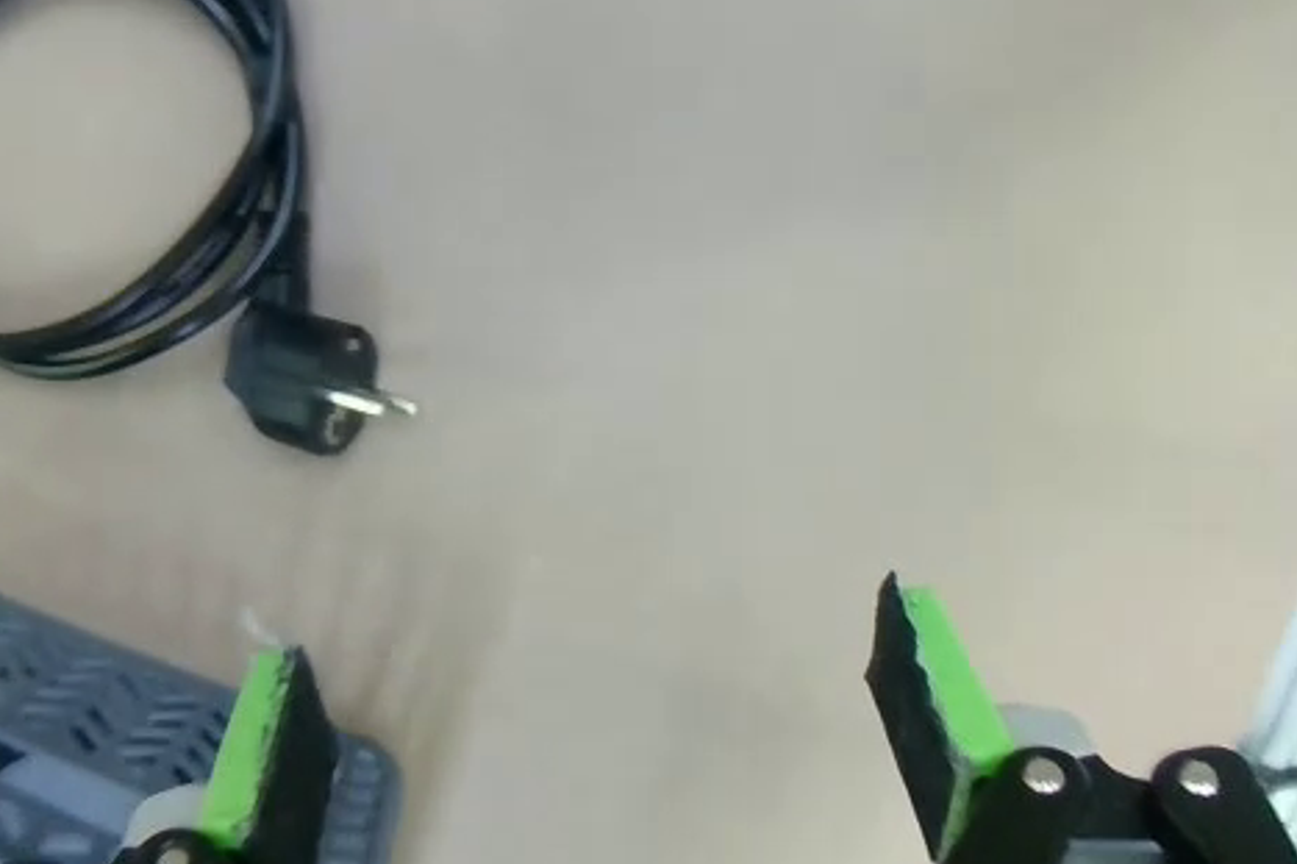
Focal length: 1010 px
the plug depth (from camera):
26.0 cm.
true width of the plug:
3.9 cm.
